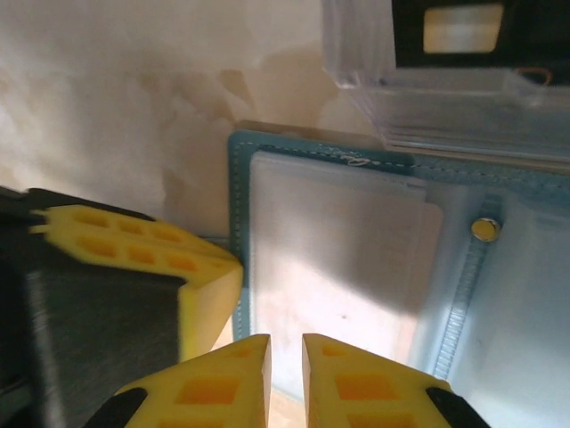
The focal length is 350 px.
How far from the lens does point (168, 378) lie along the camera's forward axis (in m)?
0.067

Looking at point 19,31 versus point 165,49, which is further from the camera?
point 19,31

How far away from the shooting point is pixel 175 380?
6.7 cm

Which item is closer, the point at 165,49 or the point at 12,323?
the point at 12,323

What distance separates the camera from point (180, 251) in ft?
0.363

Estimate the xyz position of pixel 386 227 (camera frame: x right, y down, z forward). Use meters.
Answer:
(0.028, 0.003, 0.096)

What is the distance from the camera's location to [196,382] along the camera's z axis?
0.230ft

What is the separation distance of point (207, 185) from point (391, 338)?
0.082 metres

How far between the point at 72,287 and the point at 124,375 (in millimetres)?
31

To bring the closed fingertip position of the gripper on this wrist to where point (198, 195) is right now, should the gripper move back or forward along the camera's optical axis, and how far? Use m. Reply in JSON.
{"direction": "forward", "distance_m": 0.041}

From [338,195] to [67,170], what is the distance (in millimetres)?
138

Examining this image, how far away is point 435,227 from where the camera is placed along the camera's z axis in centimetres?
9.0

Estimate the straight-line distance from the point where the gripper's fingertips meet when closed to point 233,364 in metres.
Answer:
0.024

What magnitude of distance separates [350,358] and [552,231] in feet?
0.161

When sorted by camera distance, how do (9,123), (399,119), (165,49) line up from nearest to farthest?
(399,119) → (165,49) → (9,123)

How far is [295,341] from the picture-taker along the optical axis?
12.6cm

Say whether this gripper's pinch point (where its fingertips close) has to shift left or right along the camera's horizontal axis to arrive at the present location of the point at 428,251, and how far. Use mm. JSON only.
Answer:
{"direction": "right", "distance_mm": 38}

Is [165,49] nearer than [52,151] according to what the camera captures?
Yes

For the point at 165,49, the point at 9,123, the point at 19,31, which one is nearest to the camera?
the point at 165,49

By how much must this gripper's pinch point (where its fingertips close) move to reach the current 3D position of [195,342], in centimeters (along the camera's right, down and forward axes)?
(-2.7, 0.1, 0.8)

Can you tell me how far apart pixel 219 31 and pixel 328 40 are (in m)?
0.036

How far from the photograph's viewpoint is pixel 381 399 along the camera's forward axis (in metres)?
0.065

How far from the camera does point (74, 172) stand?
0.539 ft

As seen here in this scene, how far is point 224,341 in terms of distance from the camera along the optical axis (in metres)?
0.152

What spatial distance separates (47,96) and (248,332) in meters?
0.135

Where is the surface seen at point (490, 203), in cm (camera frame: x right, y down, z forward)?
(5.0, -0.3, 8.5)

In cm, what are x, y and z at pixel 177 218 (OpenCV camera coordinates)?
(-4.4, 0.0, 14.4)
